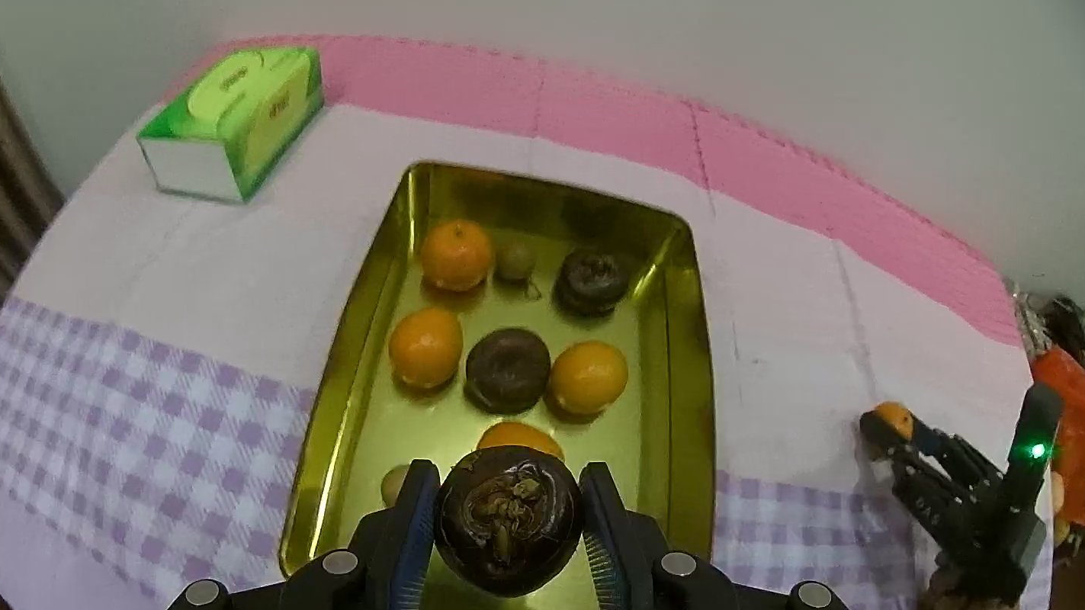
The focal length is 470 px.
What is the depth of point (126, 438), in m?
0.203
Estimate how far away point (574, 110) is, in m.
0.408
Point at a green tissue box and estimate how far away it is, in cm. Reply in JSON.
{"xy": [219, 139], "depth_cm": 25.5}
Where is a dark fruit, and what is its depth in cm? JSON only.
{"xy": [506, 504], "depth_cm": 10.5}
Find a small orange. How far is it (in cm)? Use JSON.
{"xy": [426, 342], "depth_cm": 22.8}
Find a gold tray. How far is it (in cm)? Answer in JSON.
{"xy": [367, 428], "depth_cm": 23.5}
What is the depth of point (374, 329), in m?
0.248
